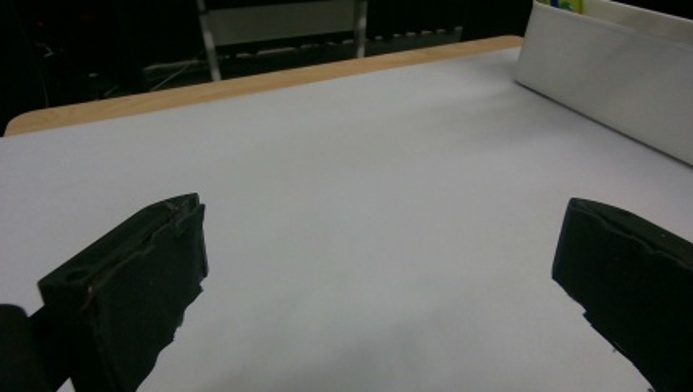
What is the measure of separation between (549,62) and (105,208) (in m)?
0.468

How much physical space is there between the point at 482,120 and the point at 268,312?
0.302 metres

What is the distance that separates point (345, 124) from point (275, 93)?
0.106 meters

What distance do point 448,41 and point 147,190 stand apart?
8.572 feet

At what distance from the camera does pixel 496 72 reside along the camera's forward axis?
0.486 meters

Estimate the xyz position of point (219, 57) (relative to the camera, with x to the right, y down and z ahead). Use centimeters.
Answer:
(-73.8, -80.9, 205.7)

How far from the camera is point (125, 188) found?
27.9cm

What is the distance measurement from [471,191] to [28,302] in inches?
11.97

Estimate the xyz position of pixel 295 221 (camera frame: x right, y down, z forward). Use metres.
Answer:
(-0.038, 0.018, 0.259)

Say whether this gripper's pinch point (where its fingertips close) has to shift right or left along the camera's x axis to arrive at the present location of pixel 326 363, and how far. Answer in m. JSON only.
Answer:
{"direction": "left", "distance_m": 0.020}

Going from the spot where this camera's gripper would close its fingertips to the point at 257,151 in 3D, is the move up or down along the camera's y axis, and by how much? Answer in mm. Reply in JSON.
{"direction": "up", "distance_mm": 49}

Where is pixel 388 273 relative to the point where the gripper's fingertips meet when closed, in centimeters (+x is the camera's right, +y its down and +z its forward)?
(1.7, 4.2, 11.4)

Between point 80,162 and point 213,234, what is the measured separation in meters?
0.156

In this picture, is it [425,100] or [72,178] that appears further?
[425,100]

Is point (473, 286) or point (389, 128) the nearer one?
point (473, 286)

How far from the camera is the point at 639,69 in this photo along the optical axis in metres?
0.335

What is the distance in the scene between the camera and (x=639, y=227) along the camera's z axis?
71 mm

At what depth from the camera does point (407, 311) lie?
0.680 feet

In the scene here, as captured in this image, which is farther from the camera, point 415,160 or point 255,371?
point 415,160

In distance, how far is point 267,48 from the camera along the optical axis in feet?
7.041

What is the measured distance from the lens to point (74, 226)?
24.7 cm

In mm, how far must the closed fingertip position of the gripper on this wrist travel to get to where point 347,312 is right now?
110

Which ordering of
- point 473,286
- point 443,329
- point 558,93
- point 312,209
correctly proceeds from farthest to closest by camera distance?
point 558,93, point 312,209, point 473,286, point 443,329

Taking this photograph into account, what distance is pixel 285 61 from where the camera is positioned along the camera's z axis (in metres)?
2.137

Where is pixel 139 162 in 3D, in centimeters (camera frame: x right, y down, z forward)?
(-17.9, -3.0, 30.5)

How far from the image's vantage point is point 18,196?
10.55 inches

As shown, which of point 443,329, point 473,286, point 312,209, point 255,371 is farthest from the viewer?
point 312,209
